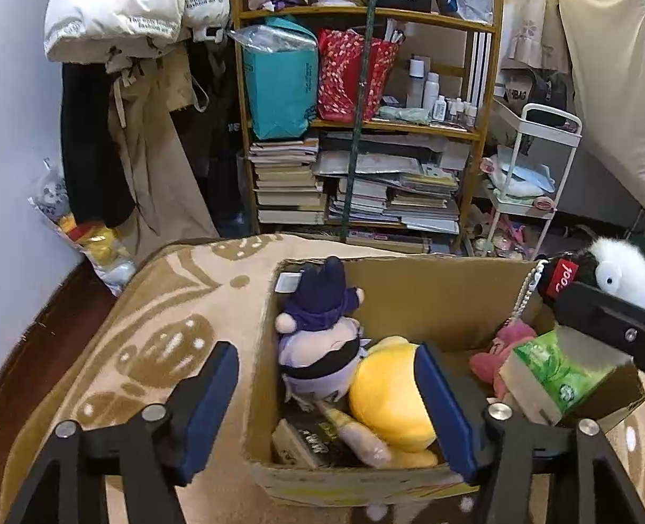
> The surface at (329, 463) or the surface at (532, 90): which one is farther away from the camera?
the surface at (532, 90)
> Has the surface at (545, 379) got more than 0.075 m of space between it and the camera?
yes
> Tell me how far into the scene the surface at (215, 255) sits, measured from the camera.
0.42 m
